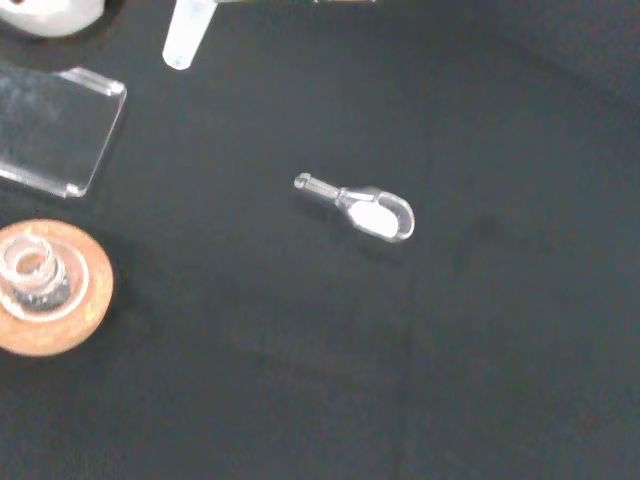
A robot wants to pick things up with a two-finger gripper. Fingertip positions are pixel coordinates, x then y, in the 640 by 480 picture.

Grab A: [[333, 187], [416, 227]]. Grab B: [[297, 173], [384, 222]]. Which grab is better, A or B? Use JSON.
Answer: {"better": "A", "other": "finger_hits_object"}

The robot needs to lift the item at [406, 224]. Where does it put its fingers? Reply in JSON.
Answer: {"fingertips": [[333, 183], [417, 230]]}

